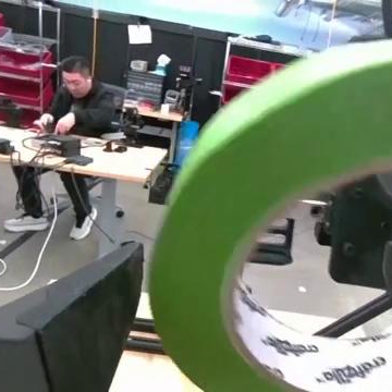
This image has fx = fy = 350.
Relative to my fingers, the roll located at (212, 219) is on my left.
